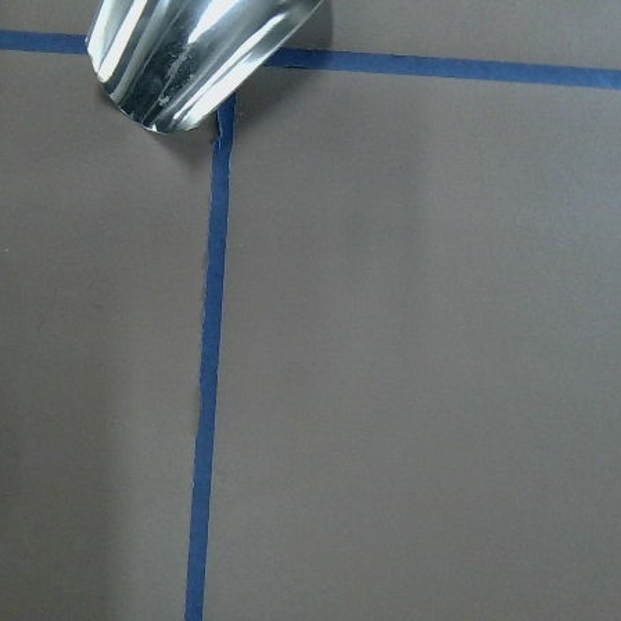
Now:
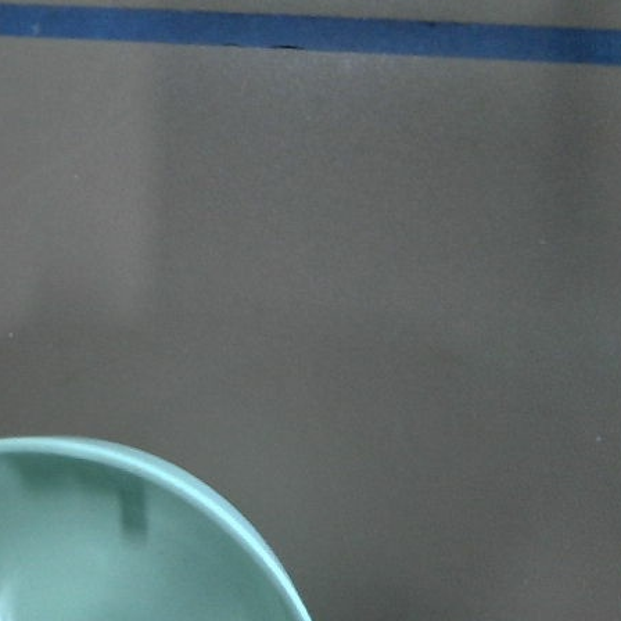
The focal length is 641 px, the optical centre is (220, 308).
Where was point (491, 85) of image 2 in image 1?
out of view
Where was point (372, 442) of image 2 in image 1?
out of view
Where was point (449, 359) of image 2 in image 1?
out of view
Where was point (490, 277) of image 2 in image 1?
out of view
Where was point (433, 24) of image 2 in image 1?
out of view
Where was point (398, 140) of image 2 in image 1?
out of view
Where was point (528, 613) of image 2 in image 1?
out of view
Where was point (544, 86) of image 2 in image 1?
out of view
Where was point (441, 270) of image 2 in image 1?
out of view
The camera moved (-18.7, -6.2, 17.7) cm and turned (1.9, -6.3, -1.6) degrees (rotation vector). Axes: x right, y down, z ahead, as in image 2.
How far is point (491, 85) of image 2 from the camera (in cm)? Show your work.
Match in image 1: out of view, so can't triangulate
Depth by eye ≈ 18.0 cm
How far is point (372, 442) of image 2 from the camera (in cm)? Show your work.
Match in image 1: out of view, so can't triangulate
Depth by eye ≈ 18.7 cm
